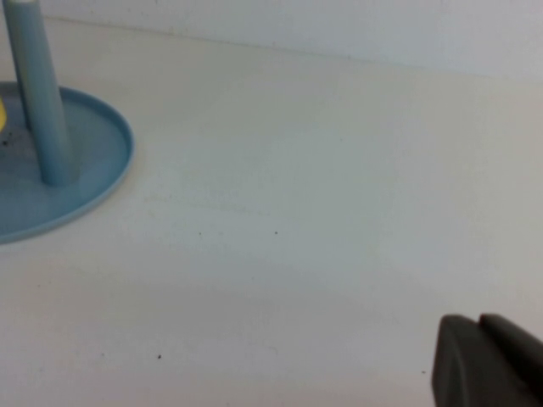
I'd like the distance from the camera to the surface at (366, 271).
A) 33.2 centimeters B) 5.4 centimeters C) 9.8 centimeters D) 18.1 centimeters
A

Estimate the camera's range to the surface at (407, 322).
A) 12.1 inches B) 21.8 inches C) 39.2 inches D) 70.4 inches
A

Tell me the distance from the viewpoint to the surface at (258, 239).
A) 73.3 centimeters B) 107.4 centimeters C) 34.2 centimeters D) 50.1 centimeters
C

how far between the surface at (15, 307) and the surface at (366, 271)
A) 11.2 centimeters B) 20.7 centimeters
B

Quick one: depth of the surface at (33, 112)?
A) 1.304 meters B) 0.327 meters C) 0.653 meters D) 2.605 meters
B

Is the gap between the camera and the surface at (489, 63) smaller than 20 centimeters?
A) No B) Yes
A

